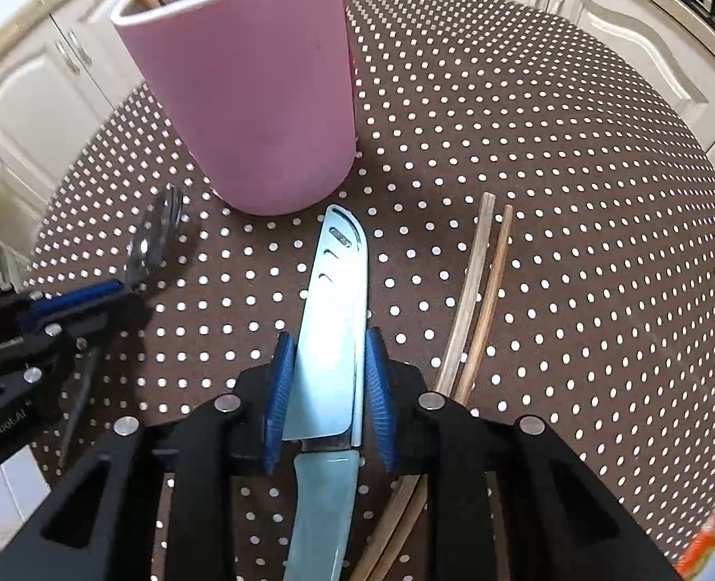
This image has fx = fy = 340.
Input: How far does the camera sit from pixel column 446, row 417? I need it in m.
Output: About 0.070m.
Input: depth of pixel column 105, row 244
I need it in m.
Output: About 0.138m.
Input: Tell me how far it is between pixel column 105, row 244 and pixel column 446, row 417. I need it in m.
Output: About 0.174m.
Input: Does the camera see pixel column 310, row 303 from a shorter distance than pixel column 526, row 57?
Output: Yep.
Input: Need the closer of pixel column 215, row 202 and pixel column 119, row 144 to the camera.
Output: Pixel column 215, row 202.
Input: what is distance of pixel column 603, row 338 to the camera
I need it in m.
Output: About 0.115m.
